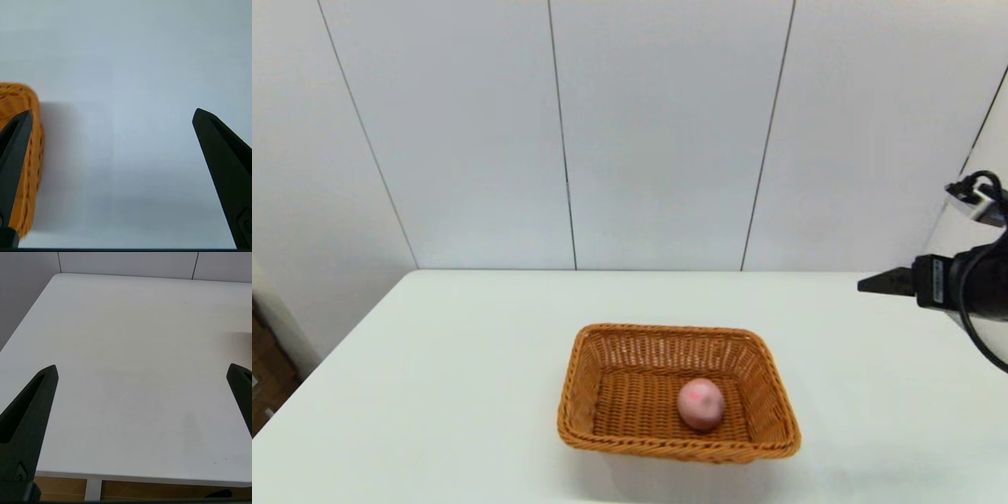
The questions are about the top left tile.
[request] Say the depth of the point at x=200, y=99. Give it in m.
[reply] approx. 0.341 metres
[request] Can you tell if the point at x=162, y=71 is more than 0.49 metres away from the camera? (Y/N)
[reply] N
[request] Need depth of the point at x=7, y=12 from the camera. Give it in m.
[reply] approx. 0.380 metres
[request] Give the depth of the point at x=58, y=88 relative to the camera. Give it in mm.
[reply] approx. 356 millimetres
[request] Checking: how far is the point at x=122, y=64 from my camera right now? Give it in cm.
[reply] approx. 35.4 centimetres
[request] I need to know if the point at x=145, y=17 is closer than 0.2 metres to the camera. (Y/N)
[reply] N
